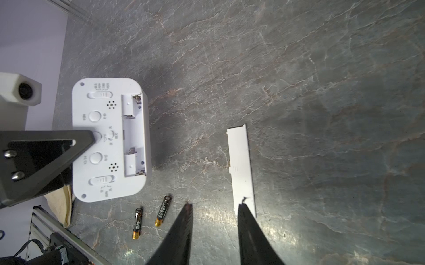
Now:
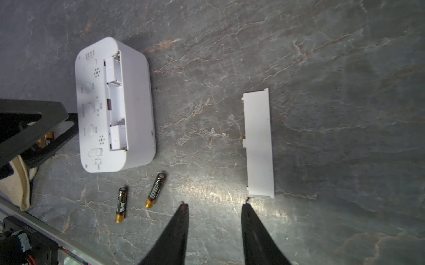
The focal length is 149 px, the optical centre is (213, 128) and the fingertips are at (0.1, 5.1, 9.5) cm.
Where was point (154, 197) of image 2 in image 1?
[161, 216]
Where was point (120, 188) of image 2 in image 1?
[136, 208]
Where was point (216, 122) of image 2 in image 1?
[208, 152]
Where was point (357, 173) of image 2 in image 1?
[322, 196]
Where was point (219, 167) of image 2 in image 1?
[212, 190]
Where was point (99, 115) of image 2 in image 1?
[113, 144]
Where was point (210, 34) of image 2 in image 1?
[203, 84]
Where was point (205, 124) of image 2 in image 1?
[200, 154]
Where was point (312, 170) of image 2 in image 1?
[285, 193]
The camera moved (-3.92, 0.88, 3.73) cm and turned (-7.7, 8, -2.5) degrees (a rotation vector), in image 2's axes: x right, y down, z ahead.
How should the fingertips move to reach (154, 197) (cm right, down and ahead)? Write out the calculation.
In image 1: (161, 216)
Lens distortion: small
With the camera's turn undone = (161, 216) rotated by (7.7, -8, 2.5) degrees = (137, 192)
Shift in x = 137 − 154 = -17 px
Pixels from centre = 137 − 213 = -76 px
Depth = (focal length × move right − pixels from centre × move ahead) ÷ shift = (149 × (-3.92) − (-76) × 3.73) ÷ (-17) = (-584.08 − (-283.48)) ÷ (-17) = -300.6 ÷ (-17) = 17.7 cm
Right of the camera ≈ -7.1 cm
Down from the camera ≈ 7.6 cm
Offset = (right, down, depth) − fingertips = (-7.1, 7.6, 17.7) − (0.1, 5.1, 9.5) = (-7.2, 2.5, 8.2) cm
Between the fingers? no
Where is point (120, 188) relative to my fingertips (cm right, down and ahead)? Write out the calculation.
In image 1: (136, 208)
Lens distortion: small
With the camera's turn undone = (136, 208) rotated by (7.7, -8, 2.5) degrees = (110, 185)
Shift in x = 110 − 120 = -10 px
Pixels from centre = 110 − 213 = -103 px
Depth = (focal length × move right − pixels from centre × move ahead) ÷ shift = (149 × (-3.92) − (-103) × 3.73) ÷ (-10) = (-584.08 − (-384.19)) ÷ (-10) = -199.89 ÷ (-10) = 20.0 cm
Right of the camera ≈ -12.6 cm
Down from the camera ≈ 7.5 cm
Offset = (right, down, depth) − fingertips = (-12.6, 7.5, 20.0) − (0.1, 5.1, 9.5) = (-12.7, 2.4, 10.5) cm
Between the fingers? no
